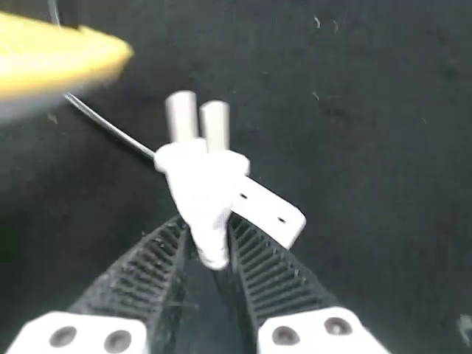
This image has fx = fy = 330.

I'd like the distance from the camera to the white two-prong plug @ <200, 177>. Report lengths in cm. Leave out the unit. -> 10.5
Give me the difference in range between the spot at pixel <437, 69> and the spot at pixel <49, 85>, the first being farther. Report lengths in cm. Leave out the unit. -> 11.5
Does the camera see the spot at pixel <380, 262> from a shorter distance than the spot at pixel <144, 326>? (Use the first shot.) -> No
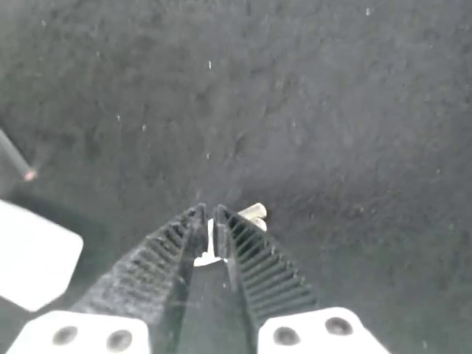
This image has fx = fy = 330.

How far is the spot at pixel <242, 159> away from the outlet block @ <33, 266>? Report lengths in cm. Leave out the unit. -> 9.6
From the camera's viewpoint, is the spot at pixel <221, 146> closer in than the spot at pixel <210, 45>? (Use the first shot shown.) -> Yes
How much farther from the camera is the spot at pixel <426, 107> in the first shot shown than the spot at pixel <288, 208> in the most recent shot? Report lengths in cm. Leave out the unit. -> 5.5
